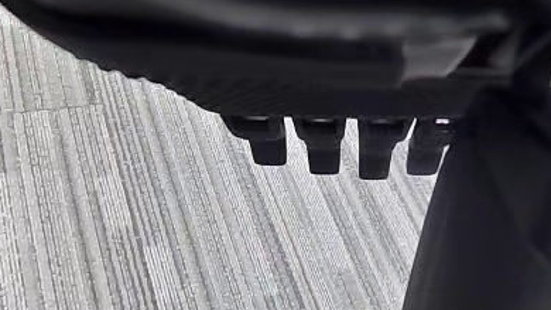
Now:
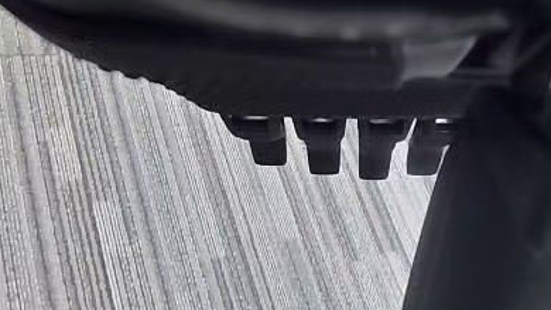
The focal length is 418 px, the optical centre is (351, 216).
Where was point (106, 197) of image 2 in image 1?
[156, 241]
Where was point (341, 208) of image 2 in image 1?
[393, 232]
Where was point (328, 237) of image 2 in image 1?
[382, 263]
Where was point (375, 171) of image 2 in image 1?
on the gripper
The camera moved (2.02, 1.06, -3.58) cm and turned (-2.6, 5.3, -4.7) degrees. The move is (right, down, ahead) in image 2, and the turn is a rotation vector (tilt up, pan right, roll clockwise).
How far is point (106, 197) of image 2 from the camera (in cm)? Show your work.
Match in image 1: (156, 241)
Lens distortion: small
With the camera's turn undone = (156, 241) rotated by (2.6, -5.3, 4.7) degrees = (106, 204)
Shift in y = 204 − 197 = 7 px, too small to triangulate
Estimated depth ≈ 53.2 cm
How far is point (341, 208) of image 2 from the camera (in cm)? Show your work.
Match in image 1: (393, 232)
Lens distortion: small
With the camera's turn undone = (393, 232) rotated by (2.6, -5.3, 4.7) degrees = (354, 215)
Shift in x = 354 − 341 = 13 px
Pixels from centre = 354 − 351 = 3 px
Depth = (focal length × move right − pixels from centre × move ahead) ÷ shift = (418 × 2.02 − 3 × (-3.58)) ÷ 13 = (844.36 − (-10.74)) ÷ 13 = 855.1 ÷ 13 = 65.8 cm
